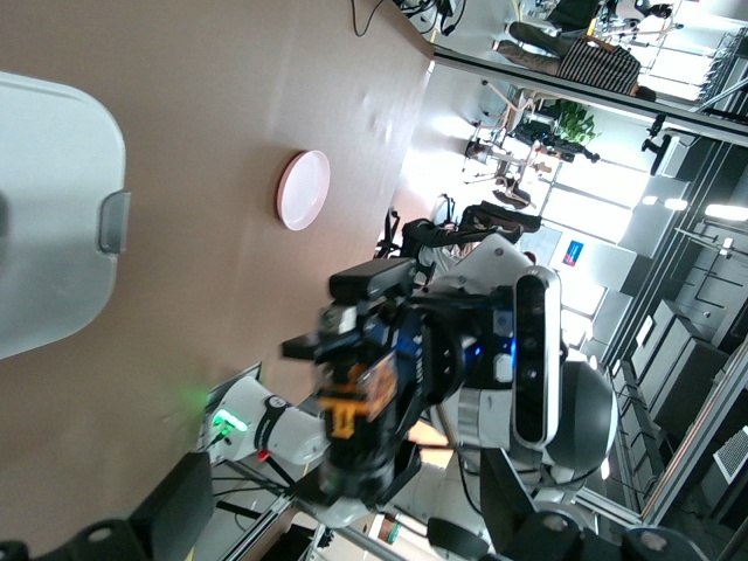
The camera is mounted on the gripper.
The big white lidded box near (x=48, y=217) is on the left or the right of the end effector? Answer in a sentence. From the hand's current position, the big white lidded box near (x=48, y=217) is to the left.
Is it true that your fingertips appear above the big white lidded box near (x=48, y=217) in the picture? No.
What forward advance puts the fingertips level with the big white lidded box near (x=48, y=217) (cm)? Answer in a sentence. Looking down the gripper's axis, the fingertips are behind the big white lidded box near (x=48, y=217) by 22.7 cm.
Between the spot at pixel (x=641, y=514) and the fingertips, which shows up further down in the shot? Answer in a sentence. In the shot, the spot at pixel (x=641, y=514) appears further down.
